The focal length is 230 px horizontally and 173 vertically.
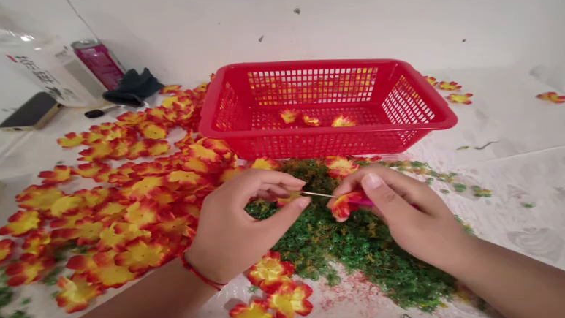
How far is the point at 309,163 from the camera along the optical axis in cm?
35.3

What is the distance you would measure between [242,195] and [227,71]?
0.345m

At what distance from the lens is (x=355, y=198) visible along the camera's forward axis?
0.199 metres

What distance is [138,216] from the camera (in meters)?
0.278

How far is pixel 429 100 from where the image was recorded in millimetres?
351

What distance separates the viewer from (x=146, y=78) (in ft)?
1.879

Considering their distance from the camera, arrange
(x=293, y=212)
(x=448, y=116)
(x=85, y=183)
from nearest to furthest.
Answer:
(x=293, y=212) < (x=448, y=116) < (x=85, y=183)

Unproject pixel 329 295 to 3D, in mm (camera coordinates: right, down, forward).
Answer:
(52, 201, 219)

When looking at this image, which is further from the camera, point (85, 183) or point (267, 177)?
point (85, 183)

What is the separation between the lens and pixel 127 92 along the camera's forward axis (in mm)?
525

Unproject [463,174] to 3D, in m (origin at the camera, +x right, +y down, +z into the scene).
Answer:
(0.290, 0.032, 0.350)

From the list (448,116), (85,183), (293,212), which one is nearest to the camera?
(293,212)

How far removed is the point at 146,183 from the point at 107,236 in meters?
0.099

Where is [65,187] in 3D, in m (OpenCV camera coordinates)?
(-0.341, 0.063, 0.380)

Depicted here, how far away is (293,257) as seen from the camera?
248 mm

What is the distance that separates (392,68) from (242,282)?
52.5 cm

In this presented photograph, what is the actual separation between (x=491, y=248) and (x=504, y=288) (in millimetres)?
44

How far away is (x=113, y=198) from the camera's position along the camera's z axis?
33.2cm

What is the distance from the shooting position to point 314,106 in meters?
0.499

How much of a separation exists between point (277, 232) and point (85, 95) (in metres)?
0.559

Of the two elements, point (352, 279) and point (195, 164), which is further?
point (195, 164)

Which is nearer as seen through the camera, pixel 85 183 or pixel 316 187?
pixel 316 187

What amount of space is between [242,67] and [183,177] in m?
0.298
